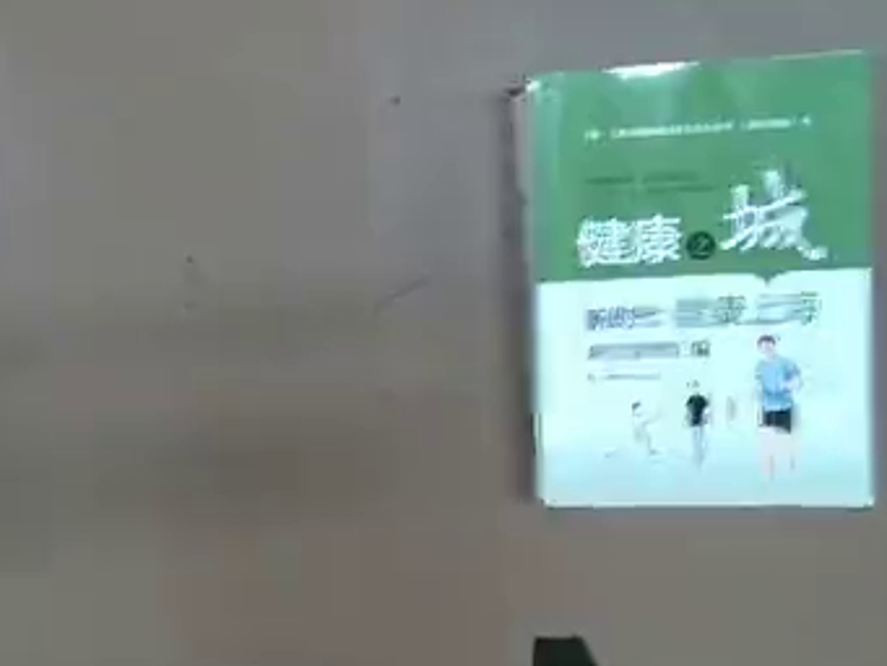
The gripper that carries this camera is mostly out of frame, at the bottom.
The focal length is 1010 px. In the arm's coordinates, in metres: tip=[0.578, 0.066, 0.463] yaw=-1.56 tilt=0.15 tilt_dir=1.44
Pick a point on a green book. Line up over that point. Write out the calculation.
Green book: pixel (701, 279)
Spot straight below the gripper: (406, 311)
Error right in the image ≈ 0.158 m
Error up in the image ≈ 0.023 m
Image right, in the arm's axes = (cos(yaw), sin(yaw)) = (cos(-1.56), sin(-1.56)) = (0.011, -1.000)
Image up, in the arm's axes = (-sin(yaw), cos(yaw)) = (1.000, 0.011)
Move = error right × image right + error up × image up = 0.158 × (0.011, -1.000) + 0.023 × (1.000, 0.011) = (0.025, -0.158) m
Target = tip + move = (0.578, 0.066) + (0.025, -0.158) = (0.603, -0.092) m
Length of the move = √(0.025² + (-0.158)²) = 0.160 m
Already lined up (within 0.02 m)? 0.160 ≥ 0.02, so no
